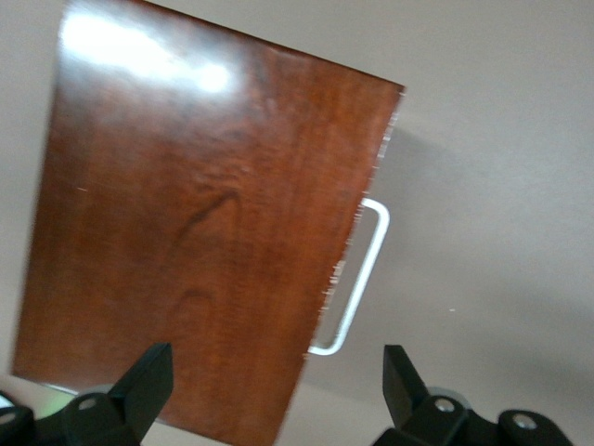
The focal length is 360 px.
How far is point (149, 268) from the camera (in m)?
0.302
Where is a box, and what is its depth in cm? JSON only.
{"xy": [195, 233], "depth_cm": 29.3}
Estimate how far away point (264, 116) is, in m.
0.272
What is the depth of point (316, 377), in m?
0.545
